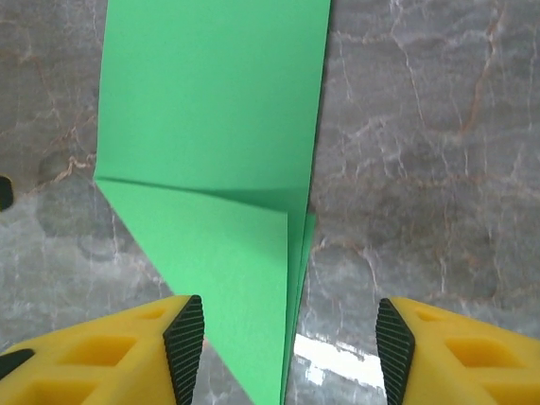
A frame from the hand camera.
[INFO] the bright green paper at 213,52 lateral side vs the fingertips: left
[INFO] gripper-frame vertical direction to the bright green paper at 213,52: up
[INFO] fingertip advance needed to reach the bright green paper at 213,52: 10 centimeters
